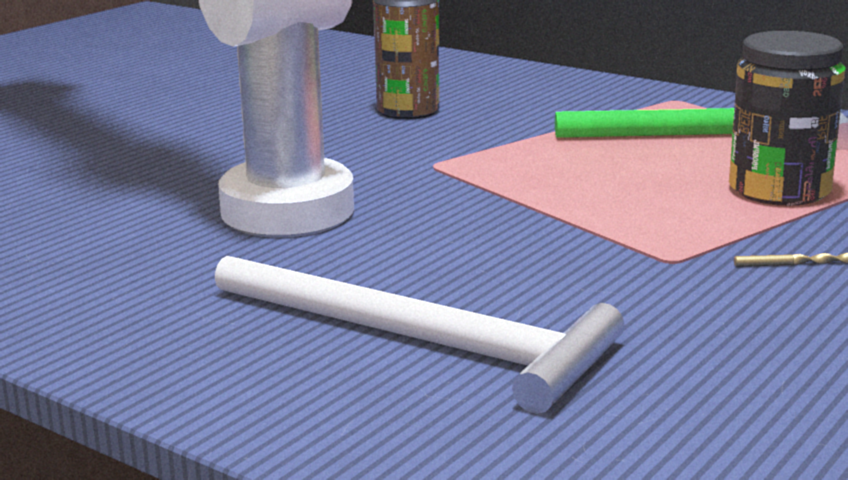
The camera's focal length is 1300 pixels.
[INFO] estimated depth of the surface at (280, 291): 90.3 centimetres.
[INFO] estimated depth of the hammer @ (442, 325): 84.2 centimetres.
[INFO] estimated depth of the surface at (737, 161): 108.9 centimetres.
[INFO] estimated depth of the jar @ (786, 117): 104.5 centimetres.
[INFO] estimated depth of the surface at (607, 339): 82.6 centimetres.
[INFO] estimated depth of the surface at (452, 59): 156.2 centimetres.
[INFO] the surface at (465, 243) distance from lens: 102.1 centimetres.
[INFO] depth to the surface at (4, 309): 92.1 centimetres.
